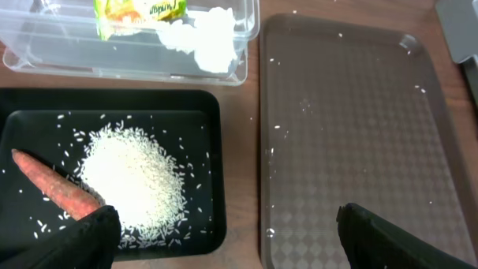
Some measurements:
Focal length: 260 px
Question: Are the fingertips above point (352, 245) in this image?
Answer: yes

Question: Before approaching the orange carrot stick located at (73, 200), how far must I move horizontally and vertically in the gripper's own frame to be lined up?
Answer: left: 15.9 cm and down: 11.2 cm

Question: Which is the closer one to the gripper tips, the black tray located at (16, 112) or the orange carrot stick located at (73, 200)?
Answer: orange carrot stick

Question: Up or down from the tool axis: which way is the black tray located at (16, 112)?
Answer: down

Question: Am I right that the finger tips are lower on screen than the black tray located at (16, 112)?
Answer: yes

